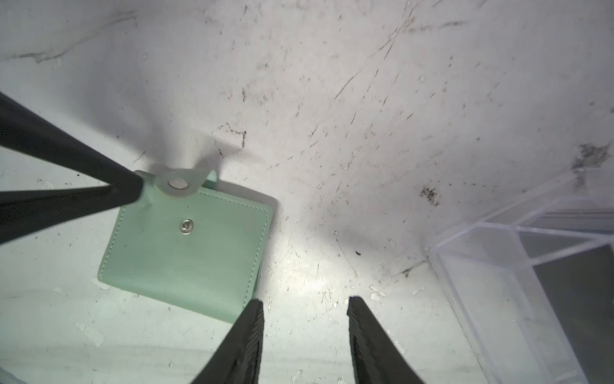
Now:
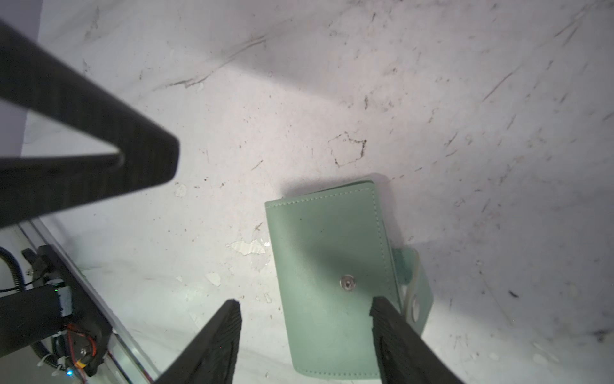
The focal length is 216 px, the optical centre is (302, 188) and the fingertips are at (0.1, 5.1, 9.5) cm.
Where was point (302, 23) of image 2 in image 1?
[175, 4]
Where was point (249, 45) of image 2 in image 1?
[117, 20]
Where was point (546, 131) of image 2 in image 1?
[375, 126]
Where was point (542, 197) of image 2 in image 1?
[373, 178]
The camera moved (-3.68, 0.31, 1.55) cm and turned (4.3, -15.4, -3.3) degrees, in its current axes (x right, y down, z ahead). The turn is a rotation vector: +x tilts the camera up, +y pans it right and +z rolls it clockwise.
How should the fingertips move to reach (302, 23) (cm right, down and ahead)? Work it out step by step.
Match in image 1: (175, 4)
Lens distortion: small
Corrected for the turn = (175, 4) rotated by (-4.3, 15.4, 3.3) degrees = (257, 42)
Shift in x = 257 - 302 = -45 px
Pixels from centre = 257 - 302 = -45 px
Depth = (focal length · move right - pixels from centre · move ahead) / shift = (216 · (-3.68) - (-45) · 1.55) / (-45) = (-794.88 - (-69.75)) / (-45) = -725.13 / (-45) = 16.1 cm
Right of the camera ≈ -0.1 cm
Down from the camera ≈ -11.5 cm
Offset = (right, down, depth) - fingertips = (-0.1, -11.5, 16.1) - (0.1, 5.1, 9.5) = (-0.2, -16.6, 6.6) cm
Between the fingers? no
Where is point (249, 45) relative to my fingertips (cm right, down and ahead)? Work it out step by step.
Match in image 1: (117, 20)
Lens distortion: small
Corrected for the turn = (117, 20) rotated by (-4.3, 15.4, 3.3) degrees = (213, 61)
Shift in x = 213 - 249 = -36 px
Pixels from centre = 213 - 302 = -89 px
Depth = (focal length · move right - pixels from centre · move ahead) / shift = (216 · (-3.68) - (-89) · 1.55) / (-36) = (-794.88 - (-137.95)) / (-36) = -656.93 / (-36) = 18.2 cm
Right of the camera ≈ -4.5 cm
Down from the camera ≈ -11.2 cm
Offset = (right, down, depth) - fingertips = (-4.5, -11.2, 18.2) - (0.1, 5.1, 9.5) = (-4.6, -16.3, 8.7) cm
Between the fingers? no
